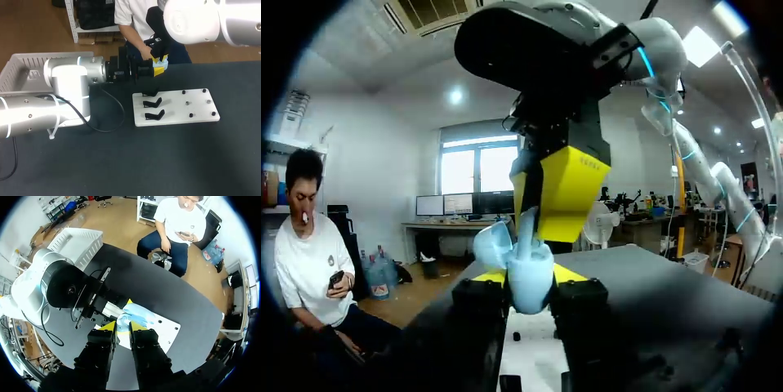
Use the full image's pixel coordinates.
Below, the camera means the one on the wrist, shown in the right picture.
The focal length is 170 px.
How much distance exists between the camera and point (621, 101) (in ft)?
7.596

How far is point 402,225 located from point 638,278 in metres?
2.857

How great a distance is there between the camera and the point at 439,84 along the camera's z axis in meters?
1.904

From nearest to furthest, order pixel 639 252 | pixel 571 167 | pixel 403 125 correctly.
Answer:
1. pixel 571 167
2. pixel 639 252
3. pixel 403 125

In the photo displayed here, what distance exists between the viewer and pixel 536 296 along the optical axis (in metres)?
0.077

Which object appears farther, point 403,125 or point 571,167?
point 403,125

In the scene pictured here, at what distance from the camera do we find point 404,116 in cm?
228.9

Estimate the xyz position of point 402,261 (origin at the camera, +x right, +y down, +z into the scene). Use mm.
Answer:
(-1908, 1010, 2106)

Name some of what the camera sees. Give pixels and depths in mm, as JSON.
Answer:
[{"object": "case", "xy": [529, 281], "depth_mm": 74}, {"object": "small light-blue earbud", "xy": [527, 230], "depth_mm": 77}]

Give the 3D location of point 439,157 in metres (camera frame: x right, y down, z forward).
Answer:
(-1.688, -0.795, 3.169)

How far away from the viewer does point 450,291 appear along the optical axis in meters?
0.354

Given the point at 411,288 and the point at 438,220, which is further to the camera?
the point at 438,220

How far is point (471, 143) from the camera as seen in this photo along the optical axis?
3.169m

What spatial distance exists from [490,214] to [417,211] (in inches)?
51.48

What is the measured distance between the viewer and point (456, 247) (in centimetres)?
279.0

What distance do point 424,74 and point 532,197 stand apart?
2.638 metres

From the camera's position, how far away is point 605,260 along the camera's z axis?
20.40 inches

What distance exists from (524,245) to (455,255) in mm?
3133
